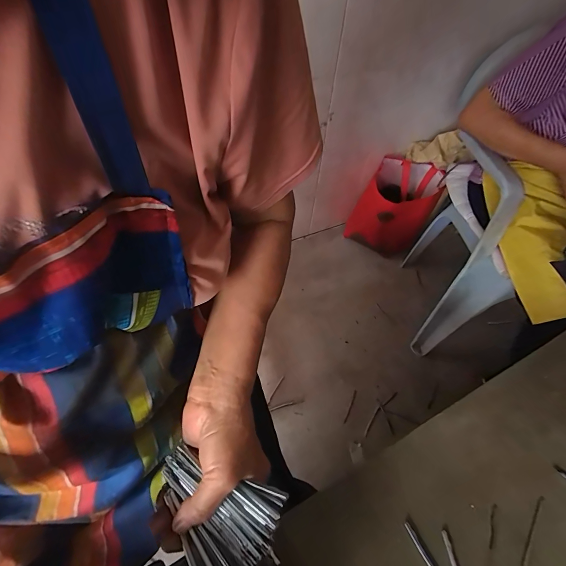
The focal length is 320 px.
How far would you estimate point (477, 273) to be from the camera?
775mm

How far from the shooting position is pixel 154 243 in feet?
0.66

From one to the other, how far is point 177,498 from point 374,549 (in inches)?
9.17

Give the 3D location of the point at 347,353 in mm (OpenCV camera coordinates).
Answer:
(207, 229, 1025)

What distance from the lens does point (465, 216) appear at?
0.83m

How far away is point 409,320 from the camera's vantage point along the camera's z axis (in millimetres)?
1117

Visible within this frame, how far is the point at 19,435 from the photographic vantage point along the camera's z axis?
0.22 meters

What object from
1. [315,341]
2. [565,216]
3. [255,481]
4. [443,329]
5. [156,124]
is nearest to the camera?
[156,124]

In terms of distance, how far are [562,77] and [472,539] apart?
825 mm

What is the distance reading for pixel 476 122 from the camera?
65.4 cm

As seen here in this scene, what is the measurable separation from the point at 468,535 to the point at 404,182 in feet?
3.28

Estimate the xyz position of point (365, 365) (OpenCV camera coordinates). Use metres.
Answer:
(0.263, 0.261, 1.011)

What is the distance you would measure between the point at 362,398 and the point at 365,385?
43mm

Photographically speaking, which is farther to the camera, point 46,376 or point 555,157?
point 555,157

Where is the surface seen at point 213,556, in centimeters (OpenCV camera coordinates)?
(-5.4, 21.3, 24.7)

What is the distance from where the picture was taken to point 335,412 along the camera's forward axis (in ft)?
2.99

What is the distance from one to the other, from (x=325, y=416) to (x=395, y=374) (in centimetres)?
27.4

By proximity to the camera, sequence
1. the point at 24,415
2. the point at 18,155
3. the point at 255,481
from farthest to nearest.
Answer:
1. the point at 255,481
2. the point at 24,415
3. the point at 18,155

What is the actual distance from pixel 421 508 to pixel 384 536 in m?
0.06

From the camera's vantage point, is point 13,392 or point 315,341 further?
point 315,341

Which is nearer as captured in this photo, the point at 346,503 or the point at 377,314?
the point at 346,503

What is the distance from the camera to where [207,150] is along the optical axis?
0.19m

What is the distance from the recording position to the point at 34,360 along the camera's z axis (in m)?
0.16
